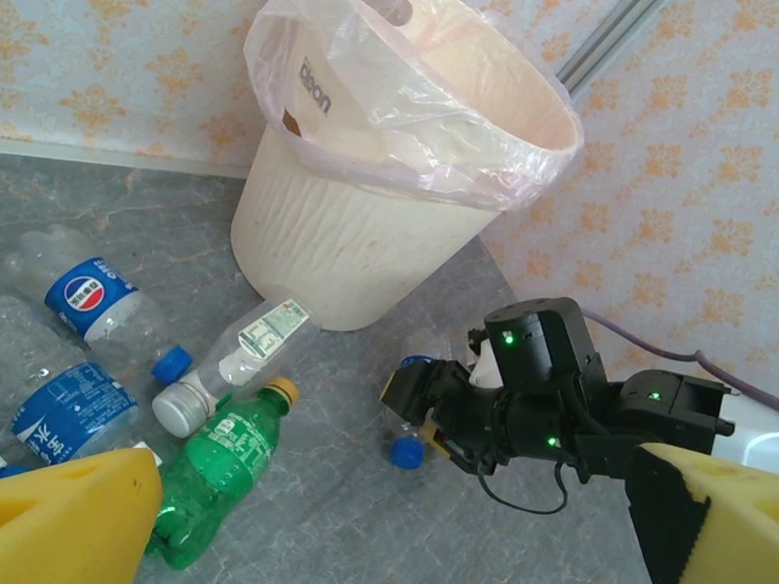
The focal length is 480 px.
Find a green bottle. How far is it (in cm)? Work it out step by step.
Location: (225, 456)
Edge pixels: (153, 551), (285, 378)
Size in the image = √((285 - 153)² + (551 - 378)²) = 218 px
Real size ≈ 16.0 cm
Distance from the camera = focal length · real size / size in the image = 480 · 16.0 / 218 = 35.2 cm
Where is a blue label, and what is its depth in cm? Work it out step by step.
Location: (74, 406)
Edge pixels: (48, 383), (90, 436)
Size in the image = √((90 - 48)² + (436 - 383)²) = 68 px
Real size ≈ 4.5 cm
Distance from the camera = focal length · real size / size in the image = 480 · 4.5 / 68 = 31.8 cm
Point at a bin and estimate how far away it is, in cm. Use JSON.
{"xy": [415, 127], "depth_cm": 32.1}
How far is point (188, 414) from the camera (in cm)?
36.4
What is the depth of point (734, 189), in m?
0.621
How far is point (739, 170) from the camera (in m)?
0.615
